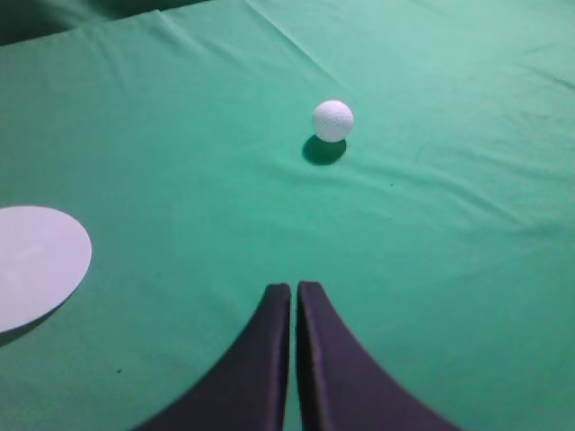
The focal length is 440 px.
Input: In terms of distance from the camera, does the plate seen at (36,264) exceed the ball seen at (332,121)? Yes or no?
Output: no
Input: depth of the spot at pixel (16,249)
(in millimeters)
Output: about 343 mm
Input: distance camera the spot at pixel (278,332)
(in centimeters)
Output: about 9.0 cm
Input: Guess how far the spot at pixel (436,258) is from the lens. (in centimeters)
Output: about 33.5 cm
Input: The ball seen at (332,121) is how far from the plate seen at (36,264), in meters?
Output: about 0.269 m
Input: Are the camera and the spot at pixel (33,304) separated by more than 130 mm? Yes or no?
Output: yes
